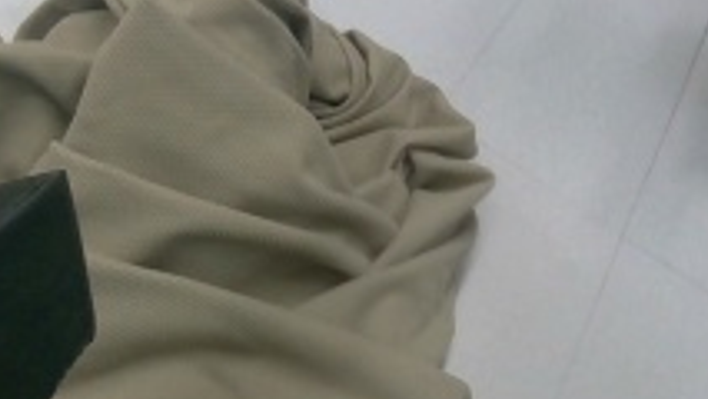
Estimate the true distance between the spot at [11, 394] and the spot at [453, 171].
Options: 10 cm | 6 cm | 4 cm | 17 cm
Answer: 17 cm
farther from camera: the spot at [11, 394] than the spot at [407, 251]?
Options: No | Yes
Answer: No
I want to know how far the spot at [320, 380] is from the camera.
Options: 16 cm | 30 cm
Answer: 16 cm
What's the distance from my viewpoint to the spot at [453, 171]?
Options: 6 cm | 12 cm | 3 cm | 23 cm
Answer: 23 cm
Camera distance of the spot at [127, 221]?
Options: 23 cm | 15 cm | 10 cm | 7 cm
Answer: 15 cm
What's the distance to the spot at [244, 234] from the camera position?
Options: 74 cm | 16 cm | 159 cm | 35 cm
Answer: 16 cm
